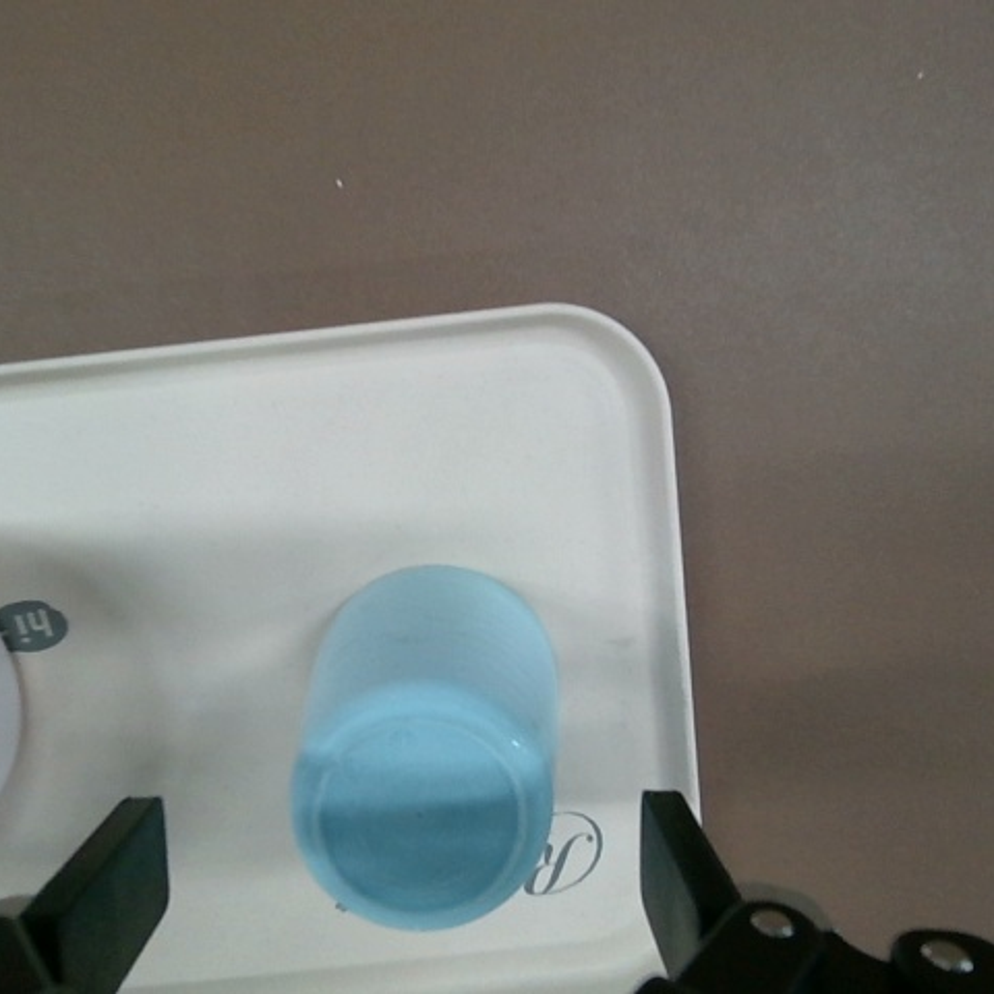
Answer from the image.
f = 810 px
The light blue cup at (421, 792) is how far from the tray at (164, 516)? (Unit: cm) Approximately 12.8 centimeters.
